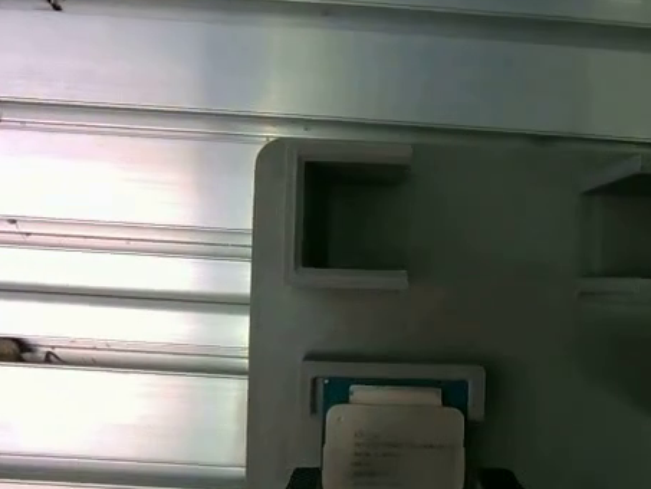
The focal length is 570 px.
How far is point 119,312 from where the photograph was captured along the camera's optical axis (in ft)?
0.645

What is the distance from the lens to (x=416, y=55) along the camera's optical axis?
7.66 inches

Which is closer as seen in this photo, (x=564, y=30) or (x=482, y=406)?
(x=482, y=406)

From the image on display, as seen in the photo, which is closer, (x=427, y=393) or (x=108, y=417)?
(x=427, y=393)

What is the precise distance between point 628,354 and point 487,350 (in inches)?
1.88

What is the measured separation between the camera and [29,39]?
0.201 metres

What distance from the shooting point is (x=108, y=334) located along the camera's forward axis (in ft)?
0.645

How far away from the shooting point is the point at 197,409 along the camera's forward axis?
19.3 centimetres

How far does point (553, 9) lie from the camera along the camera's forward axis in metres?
0.194

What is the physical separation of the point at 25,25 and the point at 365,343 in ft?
0.514

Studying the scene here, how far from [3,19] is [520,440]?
8.81 inches

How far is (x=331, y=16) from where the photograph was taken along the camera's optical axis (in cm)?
19.7

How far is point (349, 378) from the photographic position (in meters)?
0.174

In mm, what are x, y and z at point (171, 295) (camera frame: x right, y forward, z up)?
(-52, 196, -17)

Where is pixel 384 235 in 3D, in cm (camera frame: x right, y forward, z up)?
(1.9, 18.6, 0.3)

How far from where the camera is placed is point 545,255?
18.3cm

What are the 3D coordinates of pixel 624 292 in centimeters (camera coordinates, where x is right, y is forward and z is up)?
(8.8, 16.1, -1.4)

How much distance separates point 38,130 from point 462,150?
5.61 inches

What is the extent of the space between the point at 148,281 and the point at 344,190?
73 millimetres

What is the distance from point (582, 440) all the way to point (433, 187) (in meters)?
0.098
